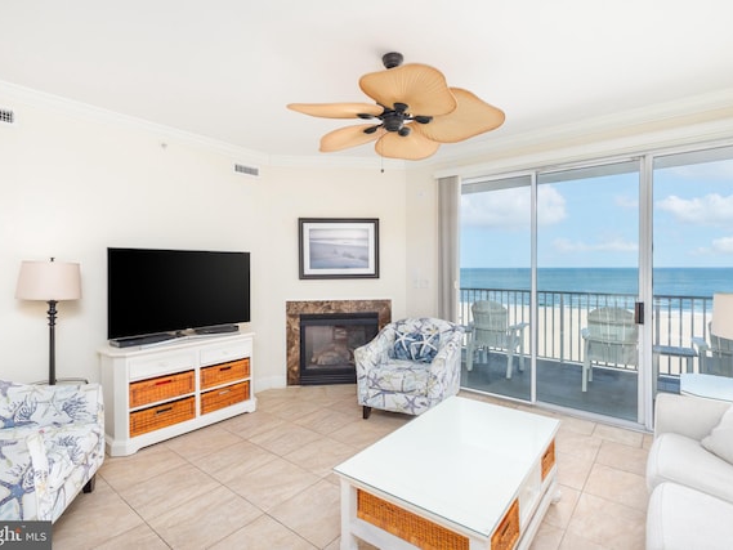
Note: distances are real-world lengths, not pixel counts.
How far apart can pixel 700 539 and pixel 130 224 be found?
13.0 feet

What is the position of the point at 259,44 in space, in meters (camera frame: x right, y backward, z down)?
(-0.61, -2.15, -1.31)

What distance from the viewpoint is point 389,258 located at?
4.45 metres

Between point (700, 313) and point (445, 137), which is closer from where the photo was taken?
point (445, 137)

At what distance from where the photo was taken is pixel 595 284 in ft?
11.2

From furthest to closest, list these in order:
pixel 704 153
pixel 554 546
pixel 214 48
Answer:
1. pixel 704 153
2. pixel 214 48
3. pixel 554 546

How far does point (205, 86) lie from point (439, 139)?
5.61ft

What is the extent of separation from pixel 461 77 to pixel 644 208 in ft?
6.23

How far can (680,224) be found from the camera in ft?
9.81

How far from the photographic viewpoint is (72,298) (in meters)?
2.66

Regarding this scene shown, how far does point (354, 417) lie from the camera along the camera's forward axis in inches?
135

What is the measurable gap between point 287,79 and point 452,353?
2522mm

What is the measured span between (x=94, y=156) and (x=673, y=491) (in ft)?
13.7

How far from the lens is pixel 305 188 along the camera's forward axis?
14.3 feet

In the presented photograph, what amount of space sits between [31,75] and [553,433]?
13.0ft

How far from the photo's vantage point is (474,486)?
5.29ft

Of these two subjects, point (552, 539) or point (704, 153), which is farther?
point (704, 153)

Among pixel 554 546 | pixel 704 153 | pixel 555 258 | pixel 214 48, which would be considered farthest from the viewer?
pixel 555 258

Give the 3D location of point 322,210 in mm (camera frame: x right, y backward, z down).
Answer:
(-504, -4372, -748)

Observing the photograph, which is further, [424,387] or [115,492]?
[424,387]

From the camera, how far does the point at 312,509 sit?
2.16 m

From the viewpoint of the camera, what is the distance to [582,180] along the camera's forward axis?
344 centimetres

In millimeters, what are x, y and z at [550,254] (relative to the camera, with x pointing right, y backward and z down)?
(1783, -3586, -199)
